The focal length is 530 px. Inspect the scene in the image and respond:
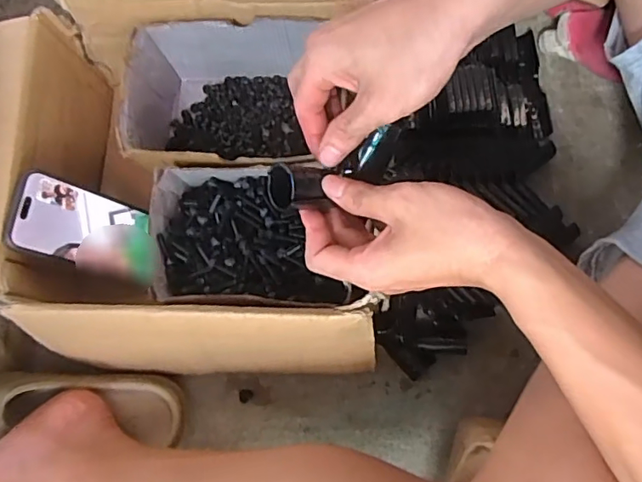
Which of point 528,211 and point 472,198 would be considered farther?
point 528,211

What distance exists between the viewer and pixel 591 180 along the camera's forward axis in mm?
552

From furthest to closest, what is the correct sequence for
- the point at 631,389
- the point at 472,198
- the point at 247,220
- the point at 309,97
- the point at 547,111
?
the point at 547,111, the point at 247,220, the point at 309,97, the point at 472,198, the point at 631,389

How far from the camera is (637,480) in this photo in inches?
10.50

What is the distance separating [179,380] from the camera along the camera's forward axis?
0.54 meters

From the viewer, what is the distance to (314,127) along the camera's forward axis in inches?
14.18

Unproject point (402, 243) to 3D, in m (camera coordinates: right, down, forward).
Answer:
(0.050, 0.001, 0.316)

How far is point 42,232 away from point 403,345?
0.34 metres

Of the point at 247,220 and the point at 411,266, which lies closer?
the point at 411,266

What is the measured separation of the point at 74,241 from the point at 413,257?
1.087 feet

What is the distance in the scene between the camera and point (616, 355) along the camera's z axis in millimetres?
270

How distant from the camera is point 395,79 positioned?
299 millimetres

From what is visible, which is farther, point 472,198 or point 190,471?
point 190,471

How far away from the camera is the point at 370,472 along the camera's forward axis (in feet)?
1.27

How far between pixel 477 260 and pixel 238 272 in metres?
0.23

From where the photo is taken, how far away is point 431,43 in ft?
0.94

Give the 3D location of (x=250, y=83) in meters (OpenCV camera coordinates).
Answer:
(-0.078, -0.177, 0.600)

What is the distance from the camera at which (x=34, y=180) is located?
0.47m

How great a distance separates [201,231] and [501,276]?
0.944ft

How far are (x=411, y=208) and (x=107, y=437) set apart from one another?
1.112 feet

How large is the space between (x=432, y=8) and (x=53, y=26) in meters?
0.40

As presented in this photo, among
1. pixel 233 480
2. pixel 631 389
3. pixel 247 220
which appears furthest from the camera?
pixel 247 220

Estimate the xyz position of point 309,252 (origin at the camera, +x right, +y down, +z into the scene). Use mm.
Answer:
(-7, 8, 353)
